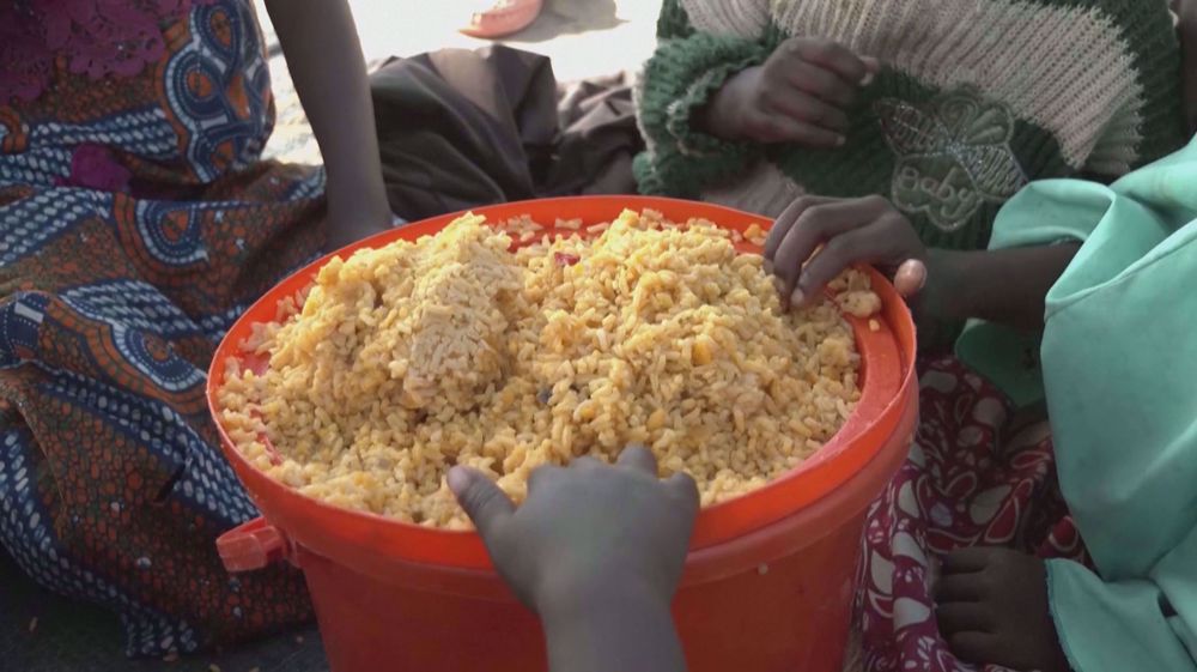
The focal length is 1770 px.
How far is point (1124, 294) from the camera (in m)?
0.97
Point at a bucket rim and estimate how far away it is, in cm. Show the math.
Position in the image: (709, 522)
Edge pixels: (225, 450), (910, 374)
Span in pixels = sqrt((910 - 225)^2 + (450 - 374)^2) = 689 px
Actual span ≈ 31.0 cm
Distance from the camera = focal length * actual span / span in pixels = 1770 * 31.0 / 689 = 79.6 cm
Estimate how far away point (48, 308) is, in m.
1.03
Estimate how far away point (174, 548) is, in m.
1.06
